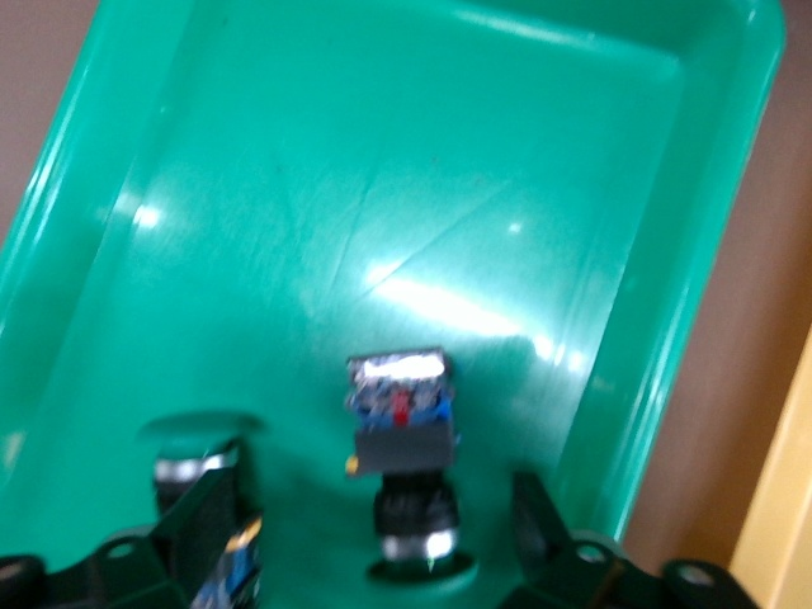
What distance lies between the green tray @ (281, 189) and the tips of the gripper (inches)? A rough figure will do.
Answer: about 5 inches
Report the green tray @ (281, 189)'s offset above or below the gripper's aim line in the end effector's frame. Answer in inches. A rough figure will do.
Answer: 4 inches up
